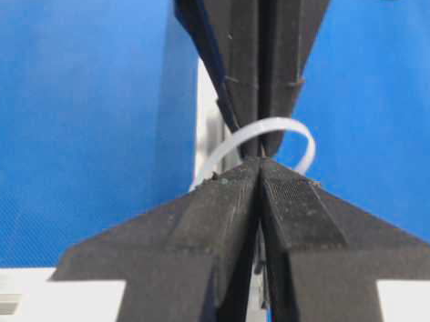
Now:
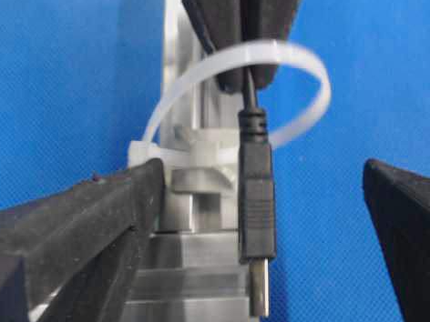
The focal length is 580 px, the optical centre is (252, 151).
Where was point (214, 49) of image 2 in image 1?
[239, 128]
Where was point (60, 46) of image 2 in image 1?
[112, 139]
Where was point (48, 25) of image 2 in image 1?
[103, 123]
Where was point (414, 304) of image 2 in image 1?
on the gripper
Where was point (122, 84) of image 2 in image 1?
[160, 167]
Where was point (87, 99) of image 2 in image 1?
[132, 177]
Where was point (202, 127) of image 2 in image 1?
hidden
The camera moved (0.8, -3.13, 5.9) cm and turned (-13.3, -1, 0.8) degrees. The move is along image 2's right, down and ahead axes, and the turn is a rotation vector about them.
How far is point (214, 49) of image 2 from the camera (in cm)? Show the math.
Match in image 1: (239, 128)
Lens distortion: small
With the camera's turn undone = (239, 128) rotated by (13.3, 1, -0.8) degrees = (248, -10)
Shift in y = -10 - 49 = -59 px
Pixels from centre = -10 - 151 = -161 px
Depth = (focal length * move down - pixels from centre * move ahead) / shift = (580 * (-3.13) - (-161) * 5.9) / (-59) = (-1815.4 - (-949.9)) / (-59) = -865.5 / (-59) = 14.7 cm
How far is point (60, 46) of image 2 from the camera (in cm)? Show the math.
Match in image 1: (112, 139)
Lens distortion: small
With the camera's turn undone = (112, 139) rotated by (13.3, 1, -0.8) degrees = (117, 3)
Shift in x = 117 - 60 = 57 px
Pixels from centre = 117 - 252 = -135 px
Depth = (focal length * move right - pixels from centre * move ahead) / shift = (580 * 0.8 - (-135) * 5.9) / 57 = (464 - (-796.5)) / 57 = 1260.5 / 57 = 22.1 cm
